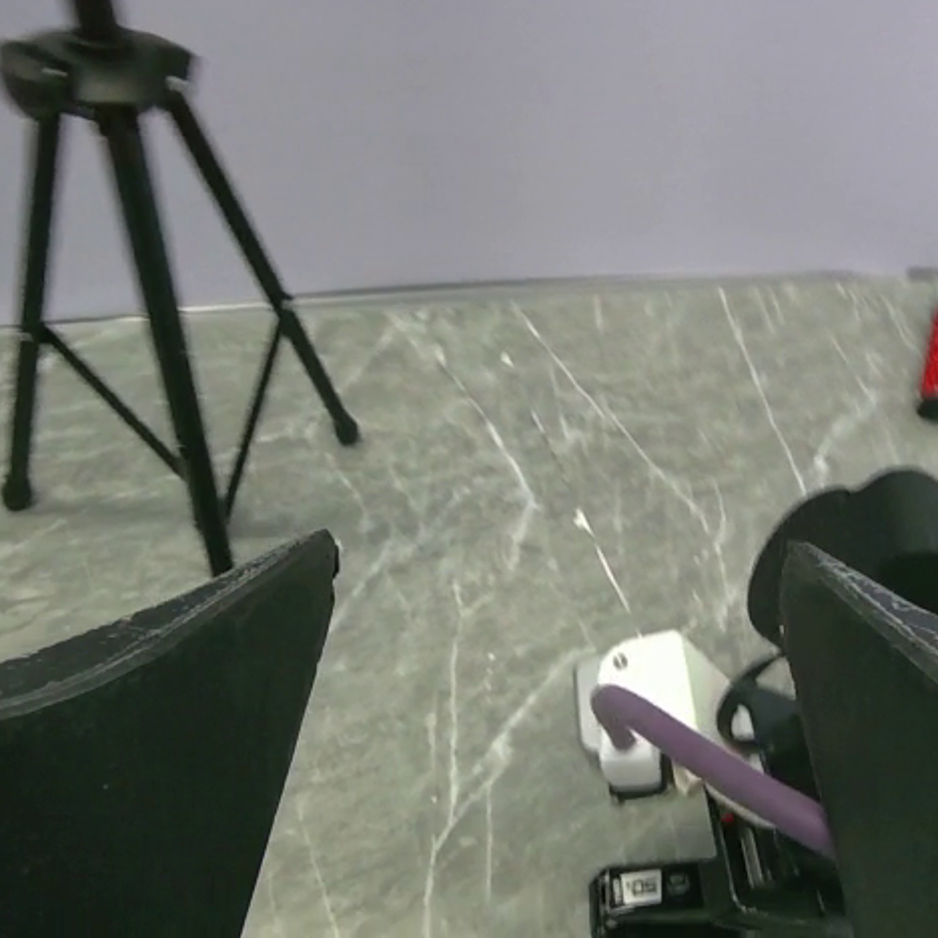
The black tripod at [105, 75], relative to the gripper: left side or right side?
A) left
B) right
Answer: A
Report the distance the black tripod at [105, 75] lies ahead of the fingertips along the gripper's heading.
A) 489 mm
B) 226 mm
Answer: B
